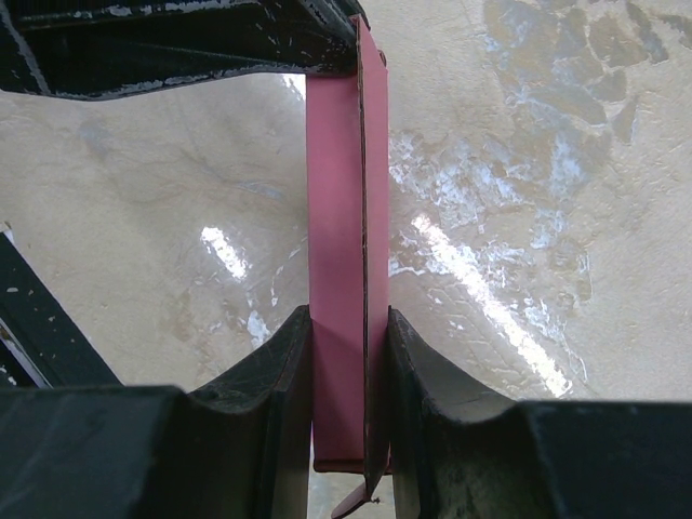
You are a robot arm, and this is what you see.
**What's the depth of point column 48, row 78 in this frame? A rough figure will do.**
9 centimeters

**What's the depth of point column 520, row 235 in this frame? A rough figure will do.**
21 centimeters

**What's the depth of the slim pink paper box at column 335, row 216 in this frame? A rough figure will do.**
13 centimeters

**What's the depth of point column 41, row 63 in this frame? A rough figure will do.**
9 centimeters

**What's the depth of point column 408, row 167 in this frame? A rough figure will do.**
21 centimeters

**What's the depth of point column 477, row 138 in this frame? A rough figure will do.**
21 centimeters

